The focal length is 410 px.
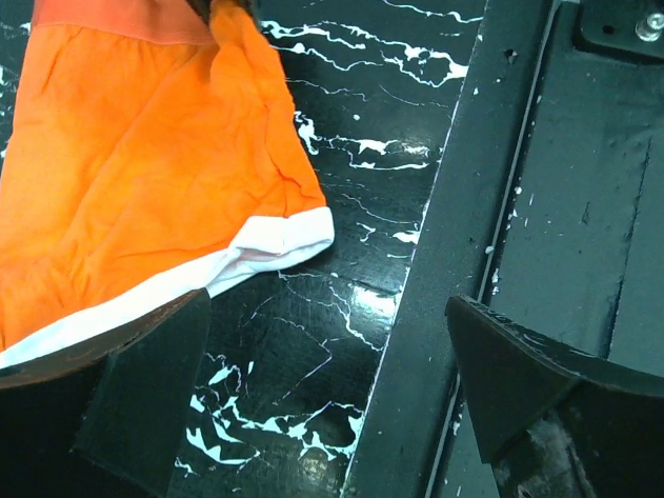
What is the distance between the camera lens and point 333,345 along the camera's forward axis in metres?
0.212

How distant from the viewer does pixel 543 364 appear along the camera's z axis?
0.084 meters

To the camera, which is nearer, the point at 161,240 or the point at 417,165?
the point at 161,240

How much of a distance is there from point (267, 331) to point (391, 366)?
6.7 centimetres

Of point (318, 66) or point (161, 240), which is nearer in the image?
point (161, 240)

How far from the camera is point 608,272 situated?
20.5 centimetres

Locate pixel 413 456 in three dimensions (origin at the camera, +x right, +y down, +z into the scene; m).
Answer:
(0.040, 0.102, 0.200)

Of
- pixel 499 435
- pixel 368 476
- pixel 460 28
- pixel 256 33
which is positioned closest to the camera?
pixel 499 435

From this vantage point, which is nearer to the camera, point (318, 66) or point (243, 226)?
point (243, 226)

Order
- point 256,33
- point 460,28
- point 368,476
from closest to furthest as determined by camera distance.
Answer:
point 368,476 → point 256,33 → point 460,28

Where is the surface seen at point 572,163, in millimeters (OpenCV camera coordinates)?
(130, -46, 220)

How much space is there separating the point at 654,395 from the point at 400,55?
0.231m

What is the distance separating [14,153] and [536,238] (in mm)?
286

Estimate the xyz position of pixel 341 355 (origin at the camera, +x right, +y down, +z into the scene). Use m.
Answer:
(0.005, 0.055, 0.211)

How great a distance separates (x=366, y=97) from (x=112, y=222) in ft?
0.513

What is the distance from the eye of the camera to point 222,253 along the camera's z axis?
0.674 ft

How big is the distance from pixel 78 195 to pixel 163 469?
163 mm

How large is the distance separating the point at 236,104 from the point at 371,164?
80 millimetres

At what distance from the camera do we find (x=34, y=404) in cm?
6.2

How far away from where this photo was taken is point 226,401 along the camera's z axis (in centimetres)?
21.0

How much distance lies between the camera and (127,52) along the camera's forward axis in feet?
0.771

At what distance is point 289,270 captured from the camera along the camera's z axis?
22.2 cm

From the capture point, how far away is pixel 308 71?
248 mm
